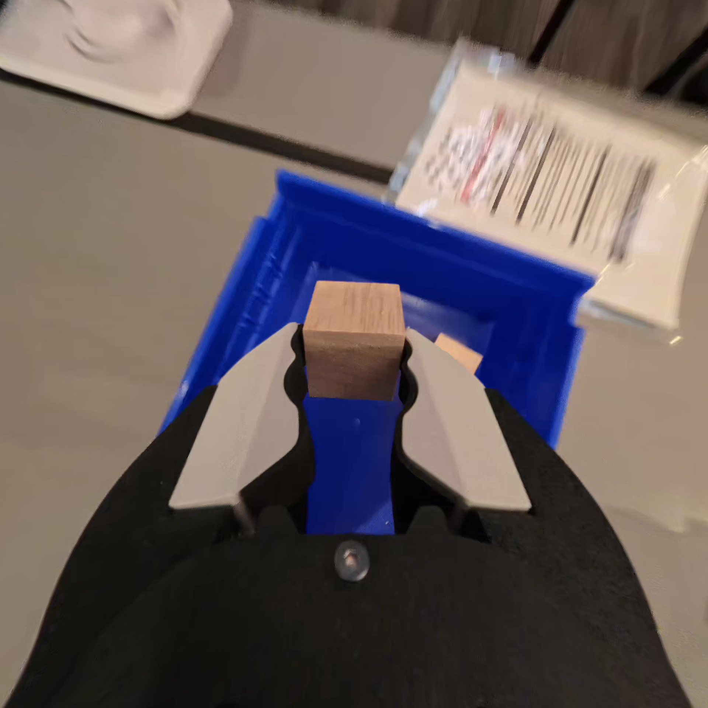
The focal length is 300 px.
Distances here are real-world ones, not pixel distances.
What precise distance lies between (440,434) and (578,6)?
2018mm

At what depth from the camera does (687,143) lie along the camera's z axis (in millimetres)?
310

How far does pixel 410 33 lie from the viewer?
117.9 centimetres

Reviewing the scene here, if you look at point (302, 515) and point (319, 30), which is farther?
point (319, 30)

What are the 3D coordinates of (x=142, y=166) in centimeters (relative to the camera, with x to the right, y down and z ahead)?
(-21.5, -19.0, 30.2)

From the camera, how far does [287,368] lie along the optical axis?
0.098 m

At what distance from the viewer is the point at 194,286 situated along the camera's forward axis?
0.285 meters

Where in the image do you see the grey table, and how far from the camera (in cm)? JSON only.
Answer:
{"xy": [95, 268], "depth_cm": 28.7}

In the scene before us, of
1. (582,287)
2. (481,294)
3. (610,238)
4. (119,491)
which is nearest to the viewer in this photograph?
(119,491)

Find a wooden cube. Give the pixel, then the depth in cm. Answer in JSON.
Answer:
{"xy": [354, 344], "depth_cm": 11.3}

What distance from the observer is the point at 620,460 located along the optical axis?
26.5 centimetres

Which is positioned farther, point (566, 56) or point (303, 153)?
point (566, 56)

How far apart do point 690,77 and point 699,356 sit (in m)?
1.673

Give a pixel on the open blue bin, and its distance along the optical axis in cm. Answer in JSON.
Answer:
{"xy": [421, 233], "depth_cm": 19.8}

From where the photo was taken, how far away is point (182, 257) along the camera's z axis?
28.9cm

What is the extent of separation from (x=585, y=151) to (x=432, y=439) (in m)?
0.397

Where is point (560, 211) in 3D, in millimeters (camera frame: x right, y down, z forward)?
(207, -143, 298)

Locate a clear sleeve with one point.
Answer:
[555,199]

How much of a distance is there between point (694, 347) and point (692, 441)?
8.7 centimetres

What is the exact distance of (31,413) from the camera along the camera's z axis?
268mm

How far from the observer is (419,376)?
9.6cm
